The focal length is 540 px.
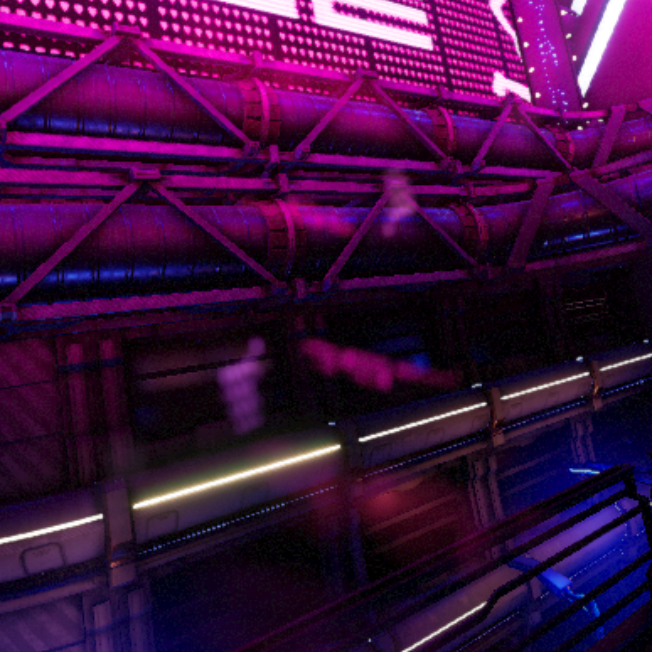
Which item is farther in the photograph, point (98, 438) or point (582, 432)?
point (582, 432)

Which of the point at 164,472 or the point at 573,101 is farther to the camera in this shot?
the point at 573,101

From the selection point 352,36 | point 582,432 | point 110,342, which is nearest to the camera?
point 110,342

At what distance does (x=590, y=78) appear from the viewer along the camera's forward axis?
21.7 meters

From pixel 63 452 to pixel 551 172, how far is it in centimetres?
1380

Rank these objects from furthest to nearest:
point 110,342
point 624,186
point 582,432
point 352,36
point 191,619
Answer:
point 582,432
point 352,36
point 624,186
point 191,619
point 110,342

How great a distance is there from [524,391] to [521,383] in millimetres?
260

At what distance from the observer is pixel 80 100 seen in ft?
27.6

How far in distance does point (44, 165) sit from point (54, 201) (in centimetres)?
207

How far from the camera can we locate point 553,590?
10.9 meters

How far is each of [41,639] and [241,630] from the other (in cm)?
391

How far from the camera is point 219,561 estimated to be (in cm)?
1206

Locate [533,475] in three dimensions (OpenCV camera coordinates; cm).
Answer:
(664, 471, 1765)

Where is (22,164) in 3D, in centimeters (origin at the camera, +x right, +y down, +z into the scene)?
(-484, -261, 847)

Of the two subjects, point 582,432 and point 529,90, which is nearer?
point 529,90

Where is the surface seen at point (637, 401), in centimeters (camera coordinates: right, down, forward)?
(1220, 287, 2126)

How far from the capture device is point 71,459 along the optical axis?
1032 cm

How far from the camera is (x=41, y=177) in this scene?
752 cm

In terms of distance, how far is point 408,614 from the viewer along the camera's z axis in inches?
126

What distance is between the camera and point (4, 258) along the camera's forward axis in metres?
7.34

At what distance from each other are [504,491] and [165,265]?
1294cm

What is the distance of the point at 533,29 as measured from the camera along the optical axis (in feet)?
58.5

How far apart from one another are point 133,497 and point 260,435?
326 centimetres
